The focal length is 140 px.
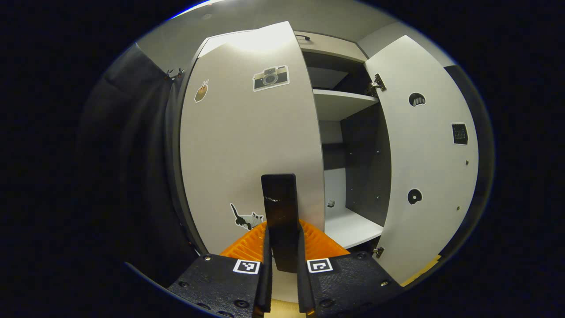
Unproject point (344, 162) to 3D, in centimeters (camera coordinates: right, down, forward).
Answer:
(28.3, 0.9, 60.2)

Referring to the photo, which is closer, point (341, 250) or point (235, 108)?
point (341, 250)

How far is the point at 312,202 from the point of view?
0.155 metres

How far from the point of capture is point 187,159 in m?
0.204

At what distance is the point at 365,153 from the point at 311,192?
0.389m

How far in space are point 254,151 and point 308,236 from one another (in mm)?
125

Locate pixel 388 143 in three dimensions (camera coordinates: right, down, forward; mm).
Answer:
(294, -56, 308)

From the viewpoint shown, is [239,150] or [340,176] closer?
[239,150]

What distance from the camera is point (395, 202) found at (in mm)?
277

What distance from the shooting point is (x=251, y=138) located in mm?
172

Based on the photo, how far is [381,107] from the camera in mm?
302

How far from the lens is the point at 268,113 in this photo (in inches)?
6.54

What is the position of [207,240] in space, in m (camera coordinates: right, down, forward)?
(-0.147, 0.176, 0.208)

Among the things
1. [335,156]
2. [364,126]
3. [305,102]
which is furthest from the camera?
[335,156]

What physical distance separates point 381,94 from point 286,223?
0.416 m

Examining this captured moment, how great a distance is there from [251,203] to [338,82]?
59.5 cm

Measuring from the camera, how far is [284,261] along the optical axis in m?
0.117

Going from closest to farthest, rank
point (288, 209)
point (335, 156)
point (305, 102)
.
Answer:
point (288, 209) → point (305, 102) → point (335, 156)

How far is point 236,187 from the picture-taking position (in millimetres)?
179

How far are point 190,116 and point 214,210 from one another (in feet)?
0.615

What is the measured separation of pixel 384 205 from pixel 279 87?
1.463 feet

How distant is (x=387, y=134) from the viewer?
12.08 inches
